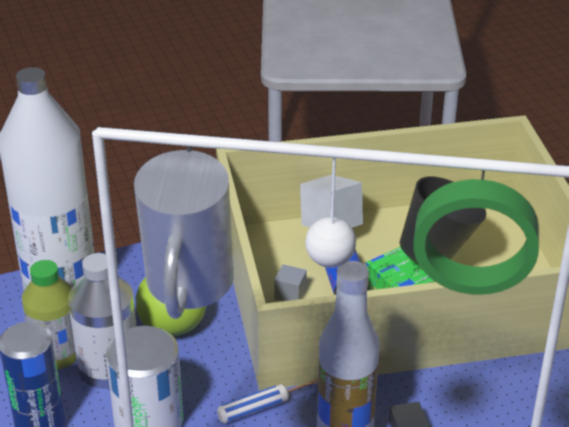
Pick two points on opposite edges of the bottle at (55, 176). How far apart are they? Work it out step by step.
True size ≈ 8.5 cm
Endpoints: (5, 182), (84, 173)
Size in pixels = √((84 - 5)² + (182 - 173)²) = 80 px
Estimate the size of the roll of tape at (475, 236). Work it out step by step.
True size ≈ 9.0 cm
Endpoints: (415, 231), (538, 242)
Size in pixels = √((538 - 415)² + (242 - 231)²) = 123 px
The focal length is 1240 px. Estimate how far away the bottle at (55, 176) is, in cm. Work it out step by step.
Distance from the camera = focal length × true size / size in pixels = 1240 × 8.5 / 80 = 131.8 cm
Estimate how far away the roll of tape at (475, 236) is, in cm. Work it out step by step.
Distance from the camera = focal length × true size / size in pixels = 1240 × 9.0 / 123 = 90.7 cm
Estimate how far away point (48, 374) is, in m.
1.256
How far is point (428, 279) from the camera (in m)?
1.472
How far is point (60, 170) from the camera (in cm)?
133.5
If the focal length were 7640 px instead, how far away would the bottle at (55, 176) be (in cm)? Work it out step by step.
Distance from the camera = focal length × true size / size in pixels = 7640 × 8.5 / 80 = 811.8 cm
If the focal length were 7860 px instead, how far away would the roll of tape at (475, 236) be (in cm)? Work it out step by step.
Distance from the camera = focal length × true size / size in pixels = 7860 × 9.0 / 123 = 575.1 cm
